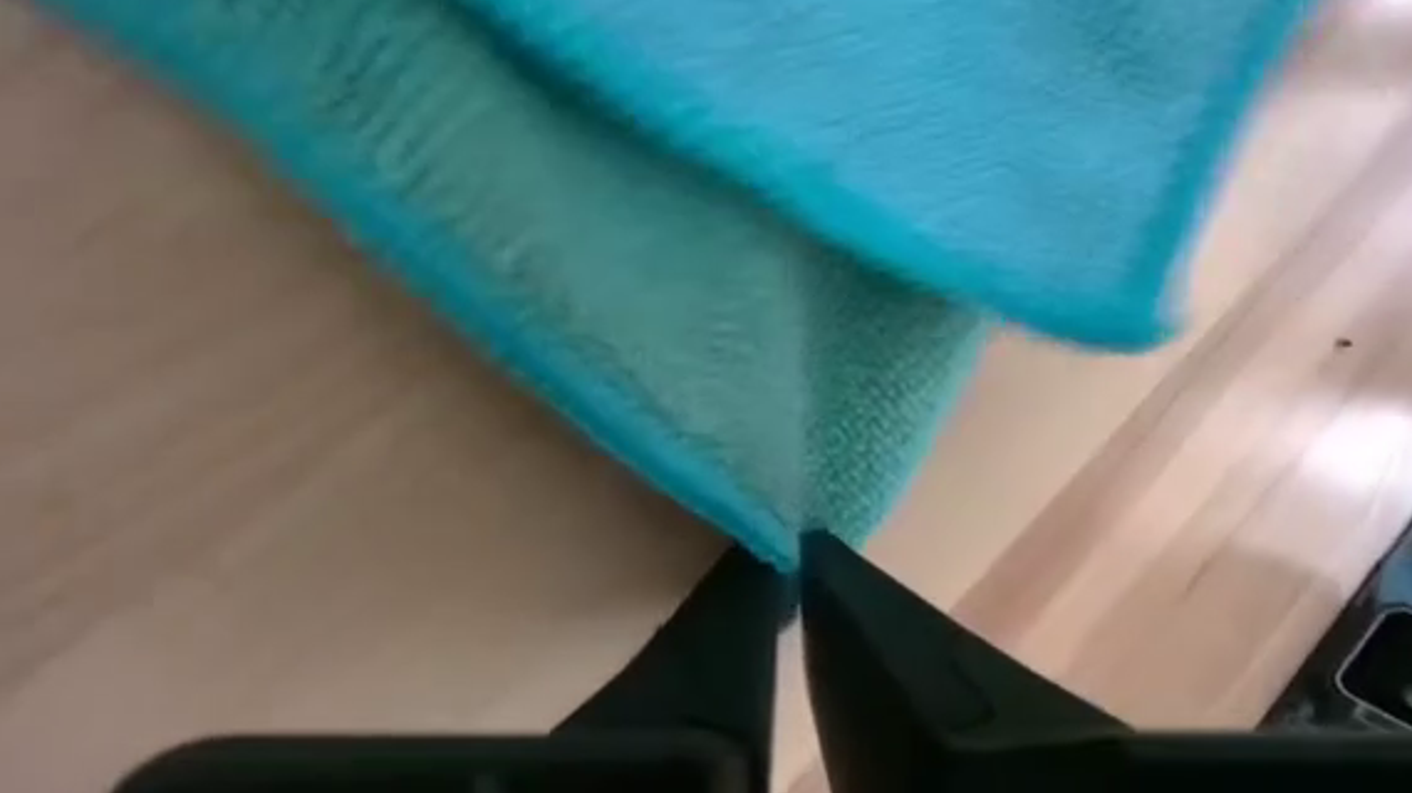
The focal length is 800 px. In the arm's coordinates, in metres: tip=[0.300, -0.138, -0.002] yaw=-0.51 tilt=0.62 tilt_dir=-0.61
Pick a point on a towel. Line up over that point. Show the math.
Towel: at (722, 189)
Going straight down, the gripper lands at: (773, 562)
Gap right in the image ≈ -0.006 m
Gap up in the image ≈ 0.050 m
Image right, in the arm's axes = (cos(yaw), sin(yaw)) = (cos(-0.51), sin(-0.51)) = (0.873, -0.488)
Image up, in the arm's axes = (-sin(yaw), cos(yaw)) = (0.488, 0.873)
Move = gap right · image right + gap up · image up = -0.006 · (0.873, -0.488) + 0.050 · (0.488, 0.873) = (0.019, 0.047) m
New position = tip + move = (0.300, -0.138) + (0.019, 0.047) = (0.319, -0.091) m
Distance to move = √(0.019² + 0.047²) = 0.051 m
Lined up before the move (within 0.02 m)? 0.051 ≥ 0.02, so no
